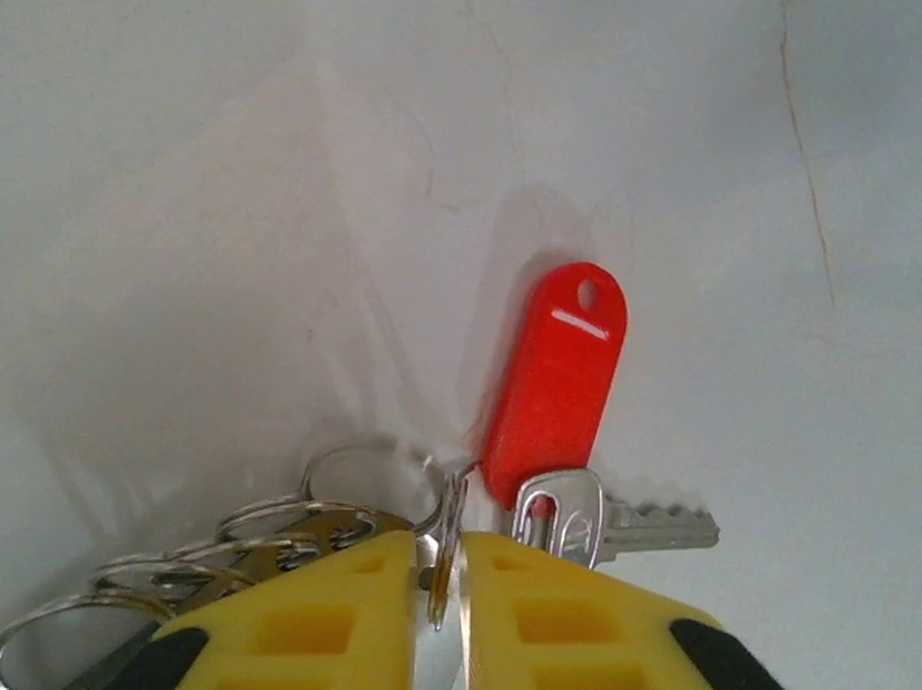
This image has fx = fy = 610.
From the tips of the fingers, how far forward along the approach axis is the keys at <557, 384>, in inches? About 1 inch.
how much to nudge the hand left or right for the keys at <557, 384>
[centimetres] Right: 2 centimetres.
